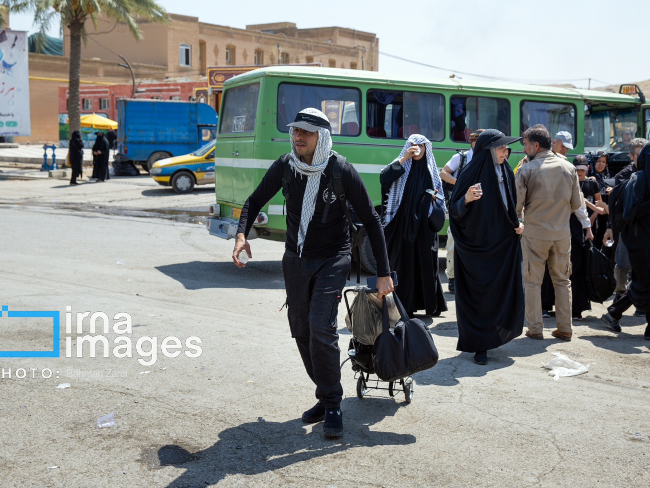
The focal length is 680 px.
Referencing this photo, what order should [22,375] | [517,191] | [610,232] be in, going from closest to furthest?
[22,375] < [517,191] < [610,232]

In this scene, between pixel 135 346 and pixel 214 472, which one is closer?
pixel 214 472

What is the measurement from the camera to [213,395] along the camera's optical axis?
442 cm

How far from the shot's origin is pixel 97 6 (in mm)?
27502

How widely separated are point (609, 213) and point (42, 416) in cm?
525

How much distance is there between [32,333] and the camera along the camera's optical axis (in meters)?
5.77

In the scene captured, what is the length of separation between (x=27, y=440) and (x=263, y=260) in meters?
6.52

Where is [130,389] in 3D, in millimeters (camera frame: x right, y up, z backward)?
(-1291, -962, -4499)

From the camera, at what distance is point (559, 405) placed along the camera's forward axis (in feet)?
14.3

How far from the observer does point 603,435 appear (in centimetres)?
389

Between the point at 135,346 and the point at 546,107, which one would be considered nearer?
the point at 135,346

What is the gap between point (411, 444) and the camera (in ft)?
12.2

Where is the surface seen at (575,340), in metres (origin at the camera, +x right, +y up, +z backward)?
(2.27, -0.88, -6.08)

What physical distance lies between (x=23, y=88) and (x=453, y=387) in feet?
78.2

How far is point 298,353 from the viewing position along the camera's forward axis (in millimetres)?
5466

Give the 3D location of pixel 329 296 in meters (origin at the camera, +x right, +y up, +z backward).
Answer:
(0.02, -0.29, -3.78)

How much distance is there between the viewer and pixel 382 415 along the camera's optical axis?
4173 millimetres

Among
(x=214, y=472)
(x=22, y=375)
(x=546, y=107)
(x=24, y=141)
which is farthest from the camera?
(x=24, y=141)

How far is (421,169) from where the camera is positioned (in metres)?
6.28

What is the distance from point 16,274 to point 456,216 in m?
5.49

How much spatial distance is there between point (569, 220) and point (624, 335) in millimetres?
1207

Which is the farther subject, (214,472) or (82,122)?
(82,122)

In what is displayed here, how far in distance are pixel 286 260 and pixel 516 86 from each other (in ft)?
23.7
